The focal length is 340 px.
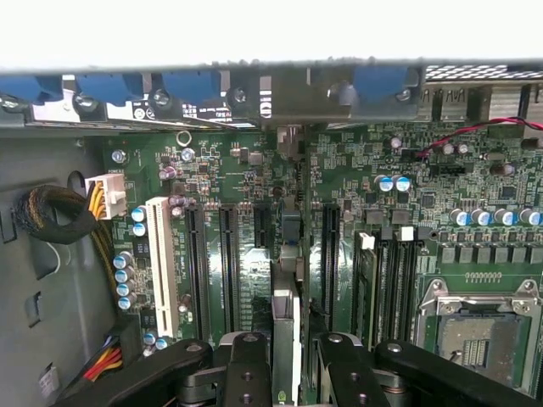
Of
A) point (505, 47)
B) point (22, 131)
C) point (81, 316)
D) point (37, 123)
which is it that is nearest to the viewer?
point (505, 47)

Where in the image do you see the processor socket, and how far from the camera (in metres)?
[475, 331], 0.210 metres

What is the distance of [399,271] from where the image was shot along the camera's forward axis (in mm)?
205

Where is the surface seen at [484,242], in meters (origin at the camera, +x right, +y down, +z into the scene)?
(0.129, 0.021, 0.200)

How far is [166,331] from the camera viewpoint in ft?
0.679

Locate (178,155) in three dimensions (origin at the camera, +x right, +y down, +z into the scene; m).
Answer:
(-0.055, -0.031, 0.198)

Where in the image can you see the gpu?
[286,326]

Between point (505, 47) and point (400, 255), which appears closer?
point (505, 47)

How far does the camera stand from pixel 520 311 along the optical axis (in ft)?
0.668

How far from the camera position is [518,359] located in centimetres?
21.5

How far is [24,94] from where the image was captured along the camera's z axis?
7.8 cm

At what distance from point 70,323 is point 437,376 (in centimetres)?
18.1

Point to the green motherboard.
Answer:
[255, 181]

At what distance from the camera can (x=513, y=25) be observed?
4.2 cm

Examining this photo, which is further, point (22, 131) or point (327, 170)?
point (327, 170)

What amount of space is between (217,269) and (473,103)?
16.9 cm

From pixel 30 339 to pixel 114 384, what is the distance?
0.341 feet

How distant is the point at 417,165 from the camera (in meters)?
0.193

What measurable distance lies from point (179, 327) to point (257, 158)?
0.123m

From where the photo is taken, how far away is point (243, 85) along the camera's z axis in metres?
0.084
